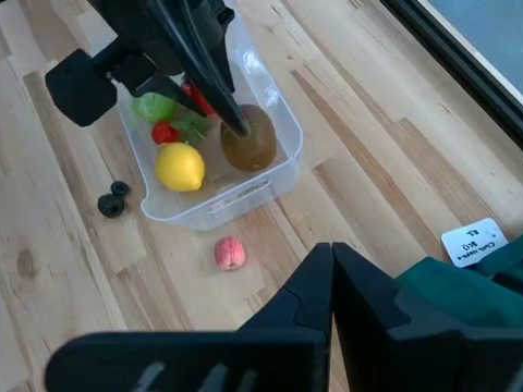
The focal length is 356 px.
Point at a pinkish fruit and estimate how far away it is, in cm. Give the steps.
Location: (230, 253)
Endpoints: (230, 236), (230, 269)
Span in the image = 269 - 236 = 33 px
Real span: about 3.0 cm
Distance = focal length * real span / span in the image = 356 * 3.0 / 33 = 32.4 cm
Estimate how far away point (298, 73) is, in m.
0.407
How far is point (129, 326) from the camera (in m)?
0.325
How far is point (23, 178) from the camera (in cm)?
38.3
